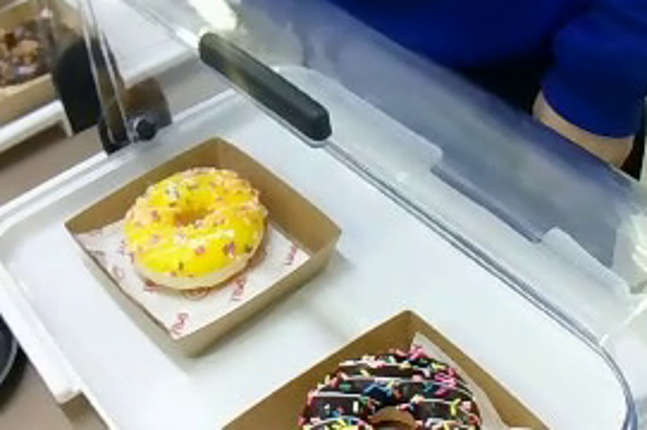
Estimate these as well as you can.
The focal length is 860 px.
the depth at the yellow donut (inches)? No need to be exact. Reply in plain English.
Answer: About 22 inches from the camera.
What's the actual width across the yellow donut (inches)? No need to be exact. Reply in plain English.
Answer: It measures about 4 inches.
